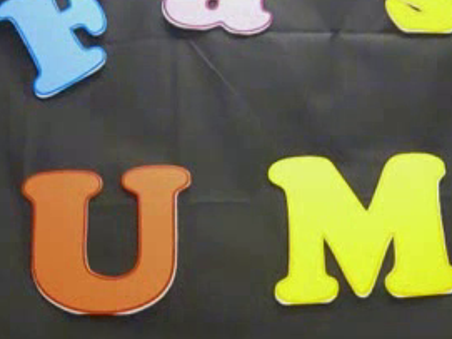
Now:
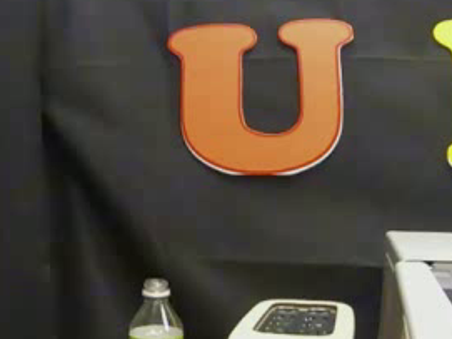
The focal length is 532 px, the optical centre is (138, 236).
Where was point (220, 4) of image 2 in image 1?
[72, 148]
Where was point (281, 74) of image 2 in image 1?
[122, 220]
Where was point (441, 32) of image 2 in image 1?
[276, 172]
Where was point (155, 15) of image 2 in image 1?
[13, 157]
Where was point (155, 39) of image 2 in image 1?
[12, 182]
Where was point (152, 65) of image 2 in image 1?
[8, 208]
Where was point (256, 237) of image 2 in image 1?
out of view
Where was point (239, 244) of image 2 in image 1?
out of view
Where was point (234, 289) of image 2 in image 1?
out of view
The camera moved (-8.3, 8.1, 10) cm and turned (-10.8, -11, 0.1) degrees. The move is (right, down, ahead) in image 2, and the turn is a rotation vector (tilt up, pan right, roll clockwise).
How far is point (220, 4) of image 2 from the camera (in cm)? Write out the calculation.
Same point in image 1: (72, 148)
Lens distortion: too large to triangulate
Estimated depth ~ 82.9 cm
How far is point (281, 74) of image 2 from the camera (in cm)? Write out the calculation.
Same point in image 1: (122, 220)
Lens distortion: too large to triangulate
Estimated depth ~ 79.3 cm
